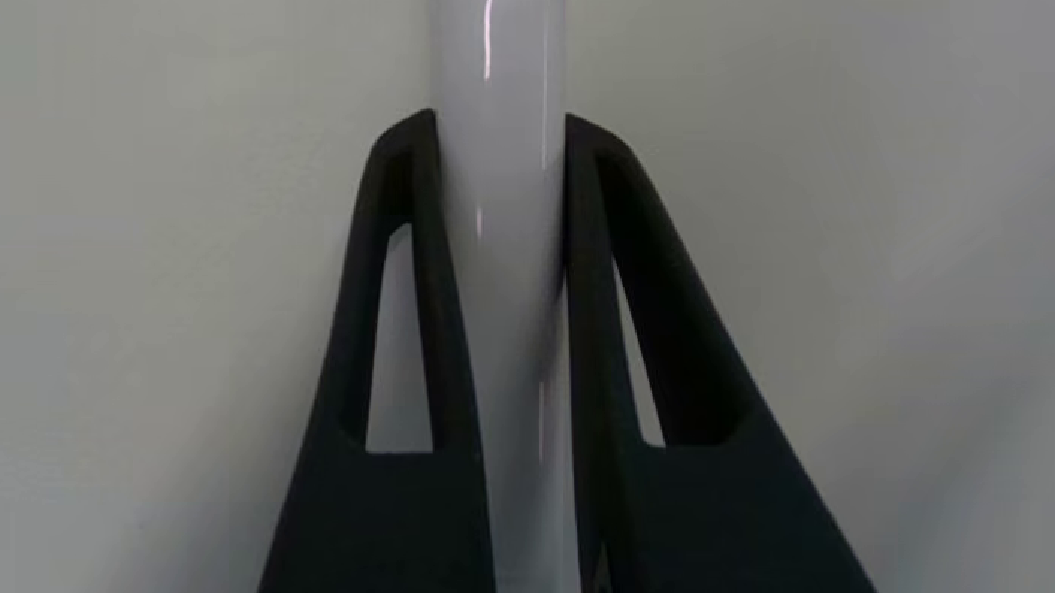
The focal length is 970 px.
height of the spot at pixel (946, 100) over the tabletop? roughly 0 mm
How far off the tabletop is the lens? roughly 132 mm
